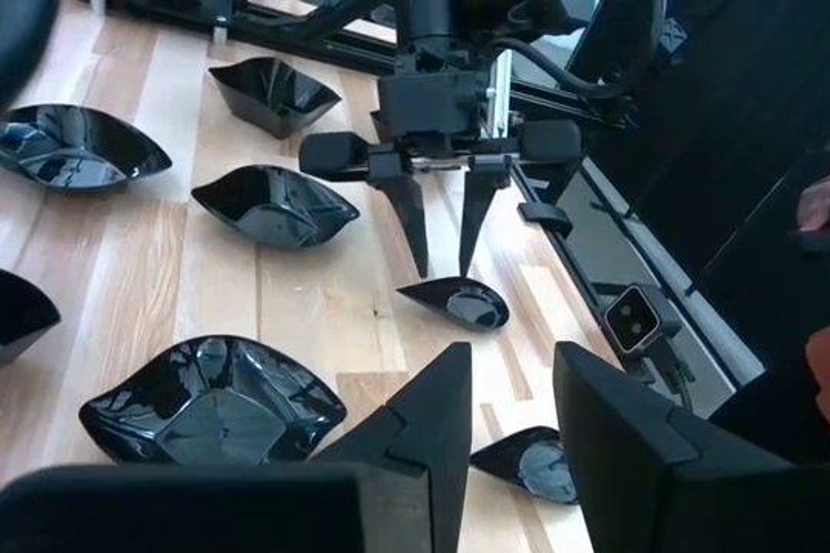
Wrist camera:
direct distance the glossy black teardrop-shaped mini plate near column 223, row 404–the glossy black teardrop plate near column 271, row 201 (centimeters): 16
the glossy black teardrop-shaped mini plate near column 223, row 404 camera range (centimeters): 24
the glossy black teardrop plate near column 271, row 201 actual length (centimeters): 9
